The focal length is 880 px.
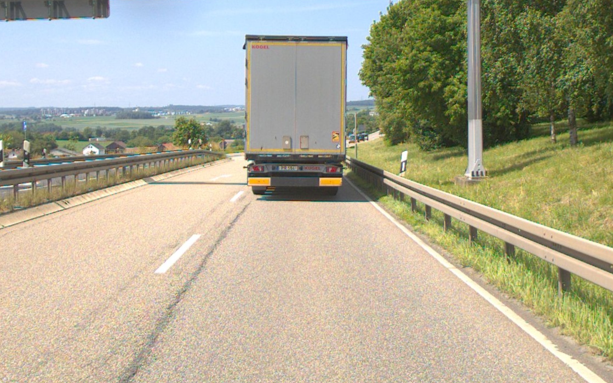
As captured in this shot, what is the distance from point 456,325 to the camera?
754 cm

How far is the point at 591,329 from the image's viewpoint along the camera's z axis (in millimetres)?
6993

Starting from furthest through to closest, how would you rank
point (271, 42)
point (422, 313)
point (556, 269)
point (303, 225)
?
point (271, 42) → point (303, 225) → point (556, 269) → point (422, 313)

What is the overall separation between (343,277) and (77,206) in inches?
467

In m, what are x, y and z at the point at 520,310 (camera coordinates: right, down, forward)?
(1.98, 1.05, 8.26)

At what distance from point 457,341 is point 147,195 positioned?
61.0ft

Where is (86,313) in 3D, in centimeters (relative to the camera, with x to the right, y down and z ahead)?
(-197, 103, 797)

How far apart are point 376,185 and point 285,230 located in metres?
11.7

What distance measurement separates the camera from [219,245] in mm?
13131

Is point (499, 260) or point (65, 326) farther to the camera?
point (499, 260)

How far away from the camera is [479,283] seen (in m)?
9.80

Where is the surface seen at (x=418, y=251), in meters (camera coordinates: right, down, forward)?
(1.59, 0.81, 12.55)

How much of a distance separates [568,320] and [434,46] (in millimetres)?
39420

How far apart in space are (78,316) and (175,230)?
732 cm

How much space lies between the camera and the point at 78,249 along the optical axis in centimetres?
1265

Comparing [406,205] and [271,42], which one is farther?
[271,42]

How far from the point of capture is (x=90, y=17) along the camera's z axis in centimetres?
2967

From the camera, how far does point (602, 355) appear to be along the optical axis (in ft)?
21.1

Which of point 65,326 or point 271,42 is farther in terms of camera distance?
point 271,42

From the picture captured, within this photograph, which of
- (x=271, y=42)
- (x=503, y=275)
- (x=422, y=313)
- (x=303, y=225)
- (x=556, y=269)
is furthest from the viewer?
(x=271, y=42)

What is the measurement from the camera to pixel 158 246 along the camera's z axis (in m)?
13.0

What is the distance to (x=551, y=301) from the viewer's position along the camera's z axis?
26.0 ft

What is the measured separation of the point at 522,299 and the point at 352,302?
5.36 feet
